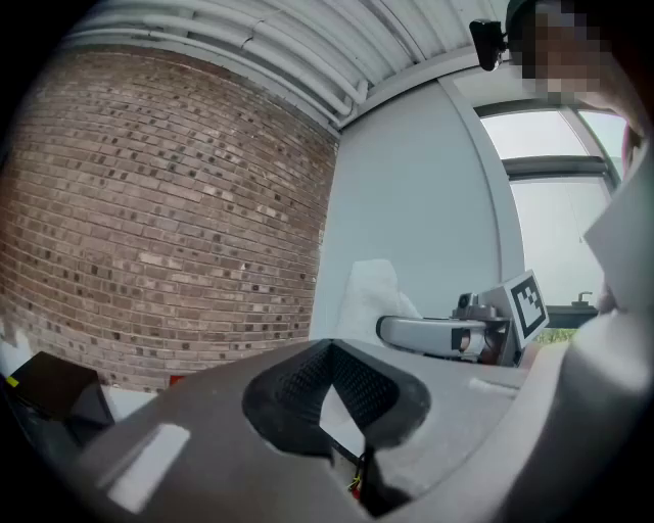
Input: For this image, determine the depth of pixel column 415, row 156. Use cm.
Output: Around 80.2 cm.
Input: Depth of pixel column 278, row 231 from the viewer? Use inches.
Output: Around 37.2 in.
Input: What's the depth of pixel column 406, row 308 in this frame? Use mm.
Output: Around 152 mm.
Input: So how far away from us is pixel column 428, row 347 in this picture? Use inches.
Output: Around 4.6 in.
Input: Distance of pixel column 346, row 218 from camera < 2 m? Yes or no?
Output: Yes.
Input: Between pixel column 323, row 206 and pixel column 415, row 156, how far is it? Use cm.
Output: Around 75.6 cm.
